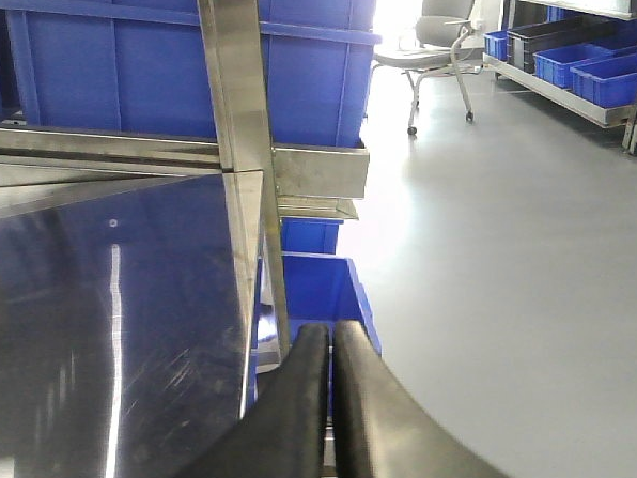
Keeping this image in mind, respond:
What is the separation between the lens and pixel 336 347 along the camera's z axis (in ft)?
0.342

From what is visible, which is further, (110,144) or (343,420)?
(110,144)

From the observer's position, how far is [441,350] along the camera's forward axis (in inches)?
60.86

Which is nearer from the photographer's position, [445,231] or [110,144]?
[110,144]

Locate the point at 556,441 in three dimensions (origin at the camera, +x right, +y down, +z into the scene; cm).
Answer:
(55.7, 47.4, 125.3)

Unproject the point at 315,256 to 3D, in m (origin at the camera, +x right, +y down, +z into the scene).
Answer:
(-0.007, 0.042, 1.289)

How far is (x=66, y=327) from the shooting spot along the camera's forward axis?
1.293 feet

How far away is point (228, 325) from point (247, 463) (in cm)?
32.8

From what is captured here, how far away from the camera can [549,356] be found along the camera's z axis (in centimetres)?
150.6

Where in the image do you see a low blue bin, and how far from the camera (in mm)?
(322, 295), 1334 mm

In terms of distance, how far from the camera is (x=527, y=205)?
237.0 centimetres

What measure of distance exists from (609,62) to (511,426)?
263.6 cm

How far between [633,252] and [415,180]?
1054 millimetres

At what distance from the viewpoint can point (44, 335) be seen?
1.271 feet

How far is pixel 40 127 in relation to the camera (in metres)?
0.684

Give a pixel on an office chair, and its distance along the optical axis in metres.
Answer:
(434, 43), 3.538 metres

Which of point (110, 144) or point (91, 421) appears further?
point (110, 144)

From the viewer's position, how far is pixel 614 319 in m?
1.636

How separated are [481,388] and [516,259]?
0.718 m
